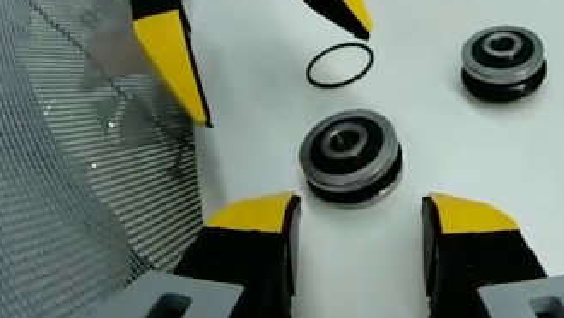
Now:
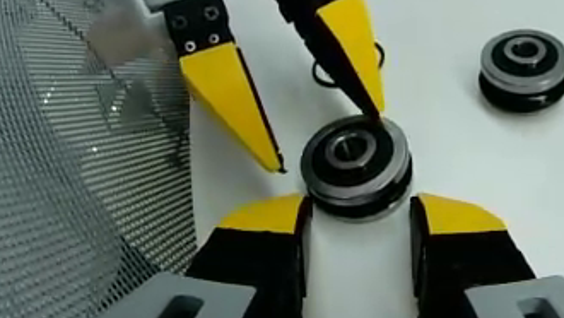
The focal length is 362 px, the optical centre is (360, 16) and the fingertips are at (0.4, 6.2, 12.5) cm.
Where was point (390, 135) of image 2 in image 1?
[380, 127]
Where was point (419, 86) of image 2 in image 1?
[407, 82]
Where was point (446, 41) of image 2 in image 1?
[432, 39]
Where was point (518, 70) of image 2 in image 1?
[497, 63]
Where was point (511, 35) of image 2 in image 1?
[490, 31]
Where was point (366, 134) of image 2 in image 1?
[358, 127]
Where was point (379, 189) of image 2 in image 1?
[371, 176]
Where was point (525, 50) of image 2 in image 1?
[503, 44]
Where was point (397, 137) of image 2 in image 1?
[386, 128]
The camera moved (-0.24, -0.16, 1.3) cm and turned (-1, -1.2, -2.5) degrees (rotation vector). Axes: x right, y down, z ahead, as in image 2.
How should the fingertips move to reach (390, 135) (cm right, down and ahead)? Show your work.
In image 1: (380, 127)
Lens distortion: small
With the camera's turn undone = (380, 127) rotated by (1, 1.2, 2.5) degrees = (383, 121)
Shift in y = 121 - 135 = -14 px
Pixels from centre = 121 - 16 = 105 px
Depth = (focal length × move down - pixels from centre × move ahead) / shift = (362 × (-0.16) - 105 × 1.3) / (-14) = (-57.92 - 136.5) / (-14) = -194.42 / (-14) = 13.9 cm
Right of the camera ≈ 1.2 cm
Down from the camera ≈ 4.8 cm
Offset = (right, down, depth) - fingertips = (1.2, 4.8, 13.9) - (0.4, 6.2, 12.5) = (0.8, -1.4, 1.4) cm
If I closed now, would that point be between the fingertips? maybe
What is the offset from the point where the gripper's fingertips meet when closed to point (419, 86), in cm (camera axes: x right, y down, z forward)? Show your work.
In image 1: (407, 82)
Lens distortion: small
With the camera's turn undone = (407, 82) rotated by (1, 1.2, 2.5) degrees = (412, 78)
Shift in y = 78 - 86 = -8 px, too small to triangulate
Depth by eye ≈ 17.9 cm
Right of the camera = (x - centre x) × depth / focal length = (419 - 360) × 17.9 / 362 = 2.9 cm
Down from the camera = (y - centre y) × depth / focal length = (86 - 16) × 17.9 / 362 = 3.5 cm
Offset = (right, down, depth) - fingertips = (2.9, 3.5, 17.9) - (0.4, 6.2, 12.5) = (2.5, -2.7, 5.4) cm
If I closed now, would that point be between the fingertips? no
